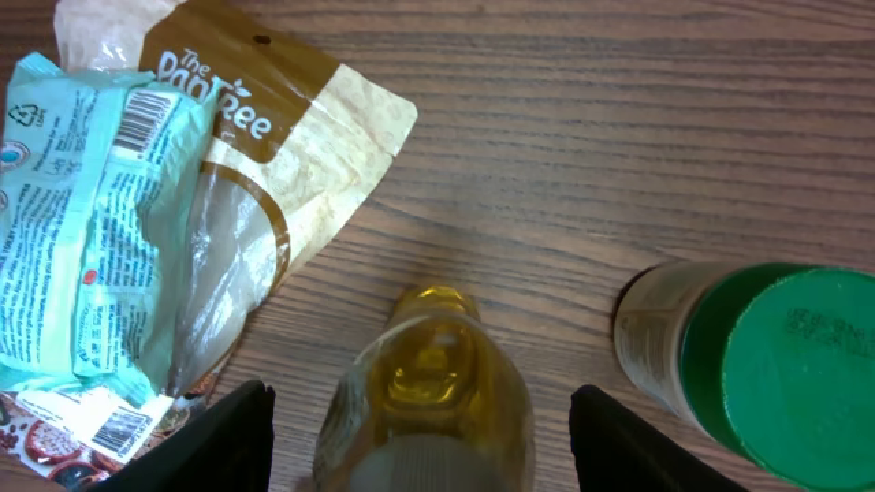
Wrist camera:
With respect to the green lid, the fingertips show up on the left side of the frame.
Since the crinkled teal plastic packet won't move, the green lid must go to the left in the image to meet it.
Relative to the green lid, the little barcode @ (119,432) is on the left in the image.
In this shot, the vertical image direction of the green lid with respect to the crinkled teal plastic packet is down.
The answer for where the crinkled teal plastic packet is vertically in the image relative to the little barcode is up.
